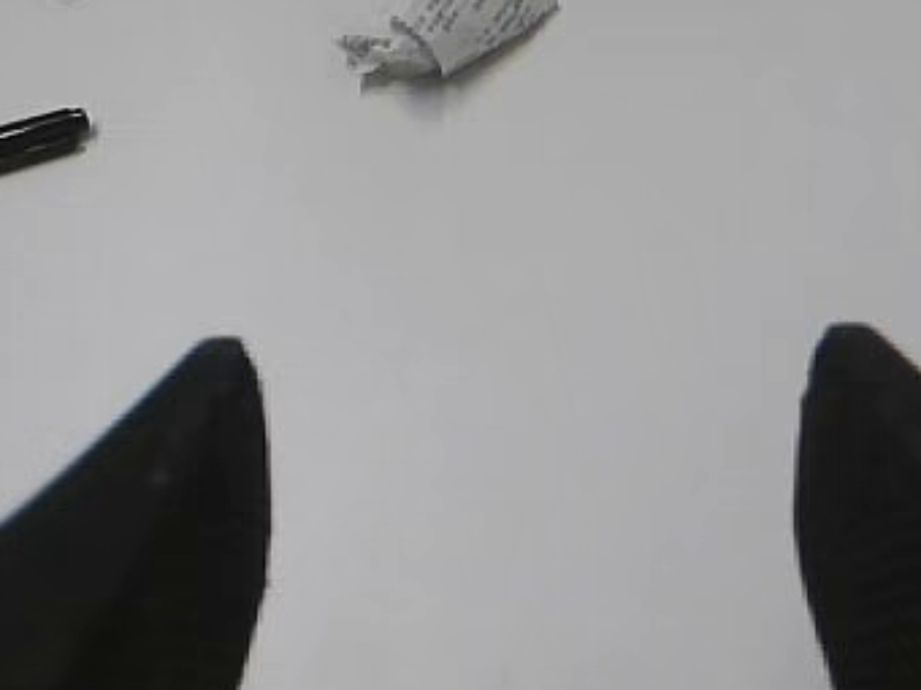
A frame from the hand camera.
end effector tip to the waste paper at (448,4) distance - 31.6 cm
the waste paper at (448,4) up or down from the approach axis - down
